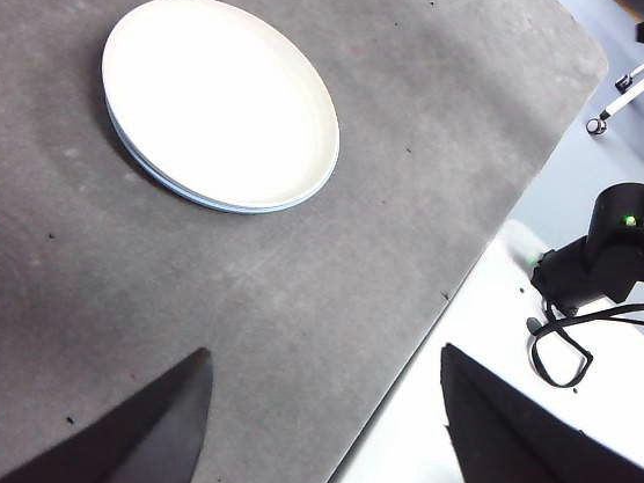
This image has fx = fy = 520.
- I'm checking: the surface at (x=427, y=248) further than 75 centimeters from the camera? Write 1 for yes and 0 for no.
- 0
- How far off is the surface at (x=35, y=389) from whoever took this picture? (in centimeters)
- Depth: 31.9 centimeters.
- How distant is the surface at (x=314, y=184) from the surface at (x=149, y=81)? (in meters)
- ~0.161 meters
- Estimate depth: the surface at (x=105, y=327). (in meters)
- Somewhere near 0.350 meters.
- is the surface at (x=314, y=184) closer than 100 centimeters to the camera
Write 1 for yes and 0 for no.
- 1
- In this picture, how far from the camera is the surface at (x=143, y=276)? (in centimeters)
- Looks like 37.6 centimeters.
